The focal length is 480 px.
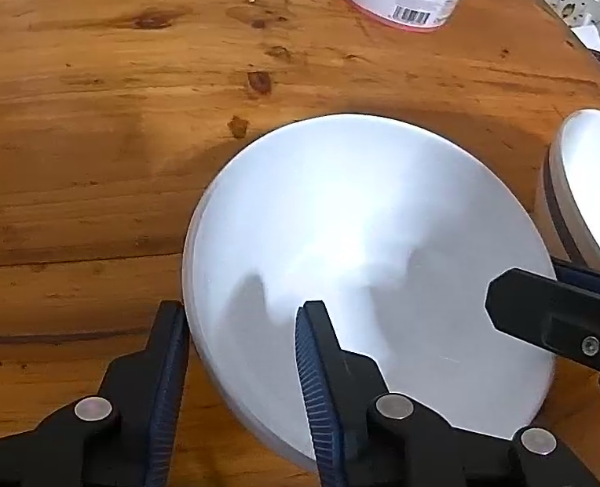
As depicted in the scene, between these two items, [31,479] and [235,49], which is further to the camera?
[235,49]

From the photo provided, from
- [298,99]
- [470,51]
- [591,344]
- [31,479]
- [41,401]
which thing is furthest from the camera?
[470,51]

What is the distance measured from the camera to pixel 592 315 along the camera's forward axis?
108 millimetres

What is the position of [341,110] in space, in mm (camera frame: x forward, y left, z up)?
(243, -22, 69)

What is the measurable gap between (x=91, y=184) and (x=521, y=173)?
0.224 meters

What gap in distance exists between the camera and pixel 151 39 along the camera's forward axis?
0.240 meters

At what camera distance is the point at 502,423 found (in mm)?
120

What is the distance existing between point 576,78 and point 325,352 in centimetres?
36.0

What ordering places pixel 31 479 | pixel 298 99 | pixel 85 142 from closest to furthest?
pixel 31 479
pixel 85 142
pixel 298 99

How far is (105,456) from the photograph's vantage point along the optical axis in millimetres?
72

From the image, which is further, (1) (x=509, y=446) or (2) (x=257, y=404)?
(2) (x=257, y=404)

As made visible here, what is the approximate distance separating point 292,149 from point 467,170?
0.062 meters

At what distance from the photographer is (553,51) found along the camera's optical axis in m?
0.349

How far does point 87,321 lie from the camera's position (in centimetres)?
15.9

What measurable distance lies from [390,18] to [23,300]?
0.900ft

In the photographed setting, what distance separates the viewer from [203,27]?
0.254 meters

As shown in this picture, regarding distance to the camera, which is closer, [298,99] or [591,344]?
[591,344]

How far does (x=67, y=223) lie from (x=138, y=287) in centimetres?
4.1

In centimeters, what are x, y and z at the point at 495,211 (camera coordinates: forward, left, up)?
(15.6, -6.7, 1.0)

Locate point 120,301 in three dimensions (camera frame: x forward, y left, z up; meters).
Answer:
(0.166, 0.064, -0.022)

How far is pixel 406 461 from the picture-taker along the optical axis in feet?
0.231

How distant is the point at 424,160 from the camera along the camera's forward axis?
0.524 ft

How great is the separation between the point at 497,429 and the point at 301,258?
8.2cm
